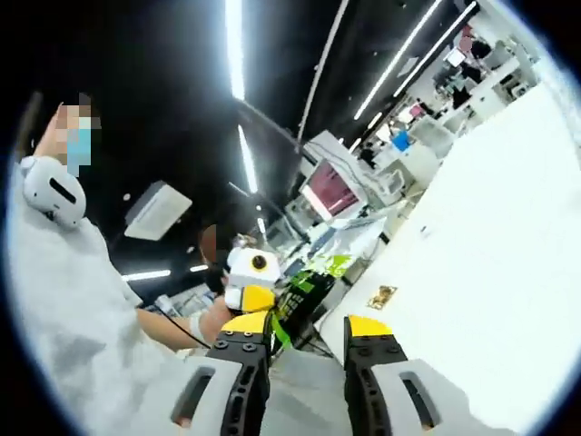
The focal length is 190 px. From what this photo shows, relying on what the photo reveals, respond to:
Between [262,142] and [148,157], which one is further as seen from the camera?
[148,157]

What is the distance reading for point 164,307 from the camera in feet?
11.73

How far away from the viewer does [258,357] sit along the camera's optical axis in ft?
0.20

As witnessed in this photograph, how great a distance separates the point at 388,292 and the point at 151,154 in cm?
250.2

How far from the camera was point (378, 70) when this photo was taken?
10.434 feet

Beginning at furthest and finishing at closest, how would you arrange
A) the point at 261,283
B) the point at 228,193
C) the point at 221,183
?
the point at 228,193, the point at 221,183, the point at 261,283

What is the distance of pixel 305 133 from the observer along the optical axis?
14.032ft

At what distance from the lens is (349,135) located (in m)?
5.14

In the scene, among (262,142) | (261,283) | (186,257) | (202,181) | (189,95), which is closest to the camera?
(261,283)

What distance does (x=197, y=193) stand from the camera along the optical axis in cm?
290.3

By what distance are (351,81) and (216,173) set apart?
3.46 metres

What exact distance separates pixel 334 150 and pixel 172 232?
4.20 m

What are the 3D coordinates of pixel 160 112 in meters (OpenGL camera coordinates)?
(-1.454, 1.183, -1.287)

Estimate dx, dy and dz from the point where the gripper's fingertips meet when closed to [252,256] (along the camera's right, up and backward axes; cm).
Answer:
(-8.5, 1.3, -14.8)

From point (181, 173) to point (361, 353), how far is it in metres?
2.91

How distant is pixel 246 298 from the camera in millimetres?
166

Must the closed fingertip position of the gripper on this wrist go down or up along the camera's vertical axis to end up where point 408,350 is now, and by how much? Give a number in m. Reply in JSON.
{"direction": "down", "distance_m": 0.117}

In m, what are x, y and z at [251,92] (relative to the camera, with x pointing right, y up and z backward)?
(-0.696, 1.871, -2.104)

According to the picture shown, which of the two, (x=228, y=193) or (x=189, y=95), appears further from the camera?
(x=228, y=193)

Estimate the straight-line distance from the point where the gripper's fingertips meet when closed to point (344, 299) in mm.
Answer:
422

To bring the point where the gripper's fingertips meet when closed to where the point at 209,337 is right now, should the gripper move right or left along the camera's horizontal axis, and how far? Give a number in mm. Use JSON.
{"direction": "left", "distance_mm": 168}

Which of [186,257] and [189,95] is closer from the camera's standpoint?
[189,95]

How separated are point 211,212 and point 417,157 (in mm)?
3875

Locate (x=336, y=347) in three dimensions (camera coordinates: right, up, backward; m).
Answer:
(0.070, -0.248, -0.339)

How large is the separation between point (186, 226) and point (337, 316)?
3853mm

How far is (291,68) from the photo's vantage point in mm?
2071

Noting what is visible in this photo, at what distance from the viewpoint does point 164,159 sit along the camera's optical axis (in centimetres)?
182.6
